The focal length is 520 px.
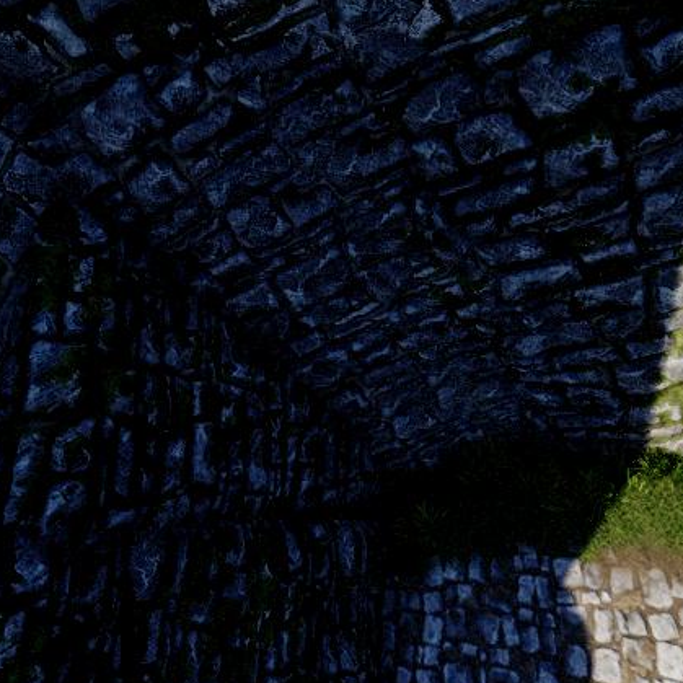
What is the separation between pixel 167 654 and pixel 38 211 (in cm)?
448

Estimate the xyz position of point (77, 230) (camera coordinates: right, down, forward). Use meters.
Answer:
(-2.67, -1.14, 5.12)

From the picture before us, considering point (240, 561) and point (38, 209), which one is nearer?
point (38, 209)

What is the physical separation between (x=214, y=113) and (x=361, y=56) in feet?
4.81

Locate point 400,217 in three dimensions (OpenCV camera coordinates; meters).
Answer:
(0.62, -1.33, 5.39)

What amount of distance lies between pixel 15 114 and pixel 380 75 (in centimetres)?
364

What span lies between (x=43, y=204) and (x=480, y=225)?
444 centimetres

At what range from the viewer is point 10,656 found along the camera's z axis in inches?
168

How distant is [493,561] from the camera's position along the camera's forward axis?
25.2 feet

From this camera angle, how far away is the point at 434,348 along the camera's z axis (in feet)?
22.2

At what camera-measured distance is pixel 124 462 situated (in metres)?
5.00

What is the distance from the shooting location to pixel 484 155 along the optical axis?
15.1 feet

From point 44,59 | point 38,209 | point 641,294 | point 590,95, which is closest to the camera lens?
point 590,95

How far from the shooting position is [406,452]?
8.21 meters

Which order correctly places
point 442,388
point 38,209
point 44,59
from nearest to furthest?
point 44,59
point 38,209
point 442,388

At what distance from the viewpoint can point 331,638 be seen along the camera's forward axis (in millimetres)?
6983

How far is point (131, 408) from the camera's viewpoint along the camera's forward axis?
5.15 metres

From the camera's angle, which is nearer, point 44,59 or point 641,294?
point 44,59

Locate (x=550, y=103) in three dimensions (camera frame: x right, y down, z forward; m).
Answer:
(1.72, -1.98, 4.16)

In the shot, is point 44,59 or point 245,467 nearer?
point 44,59

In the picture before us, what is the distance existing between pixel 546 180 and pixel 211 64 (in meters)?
3.22

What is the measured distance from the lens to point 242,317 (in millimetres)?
6514

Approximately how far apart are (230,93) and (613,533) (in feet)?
23.3
